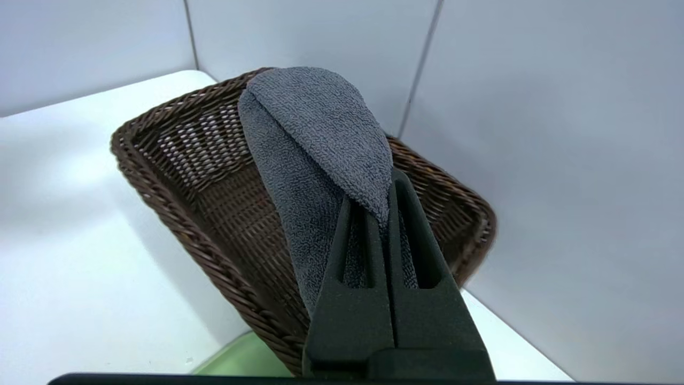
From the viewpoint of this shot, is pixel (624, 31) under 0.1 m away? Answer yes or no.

No

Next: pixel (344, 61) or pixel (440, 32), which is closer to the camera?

Pixel (440, 32)

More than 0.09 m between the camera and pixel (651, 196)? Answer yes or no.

Yes

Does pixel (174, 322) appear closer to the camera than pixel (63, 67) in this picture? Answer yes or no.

Yes

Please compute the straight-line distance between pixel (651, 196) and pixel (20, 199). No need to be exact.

Approx. 0.54 m

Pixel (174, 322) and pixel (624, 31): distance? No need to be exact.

Approx. 0.38 m

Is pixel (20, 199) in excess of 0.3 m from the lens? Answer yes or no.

Yes

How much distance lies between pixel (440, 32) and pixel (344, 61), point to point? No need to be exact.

Approx. 0.11 m

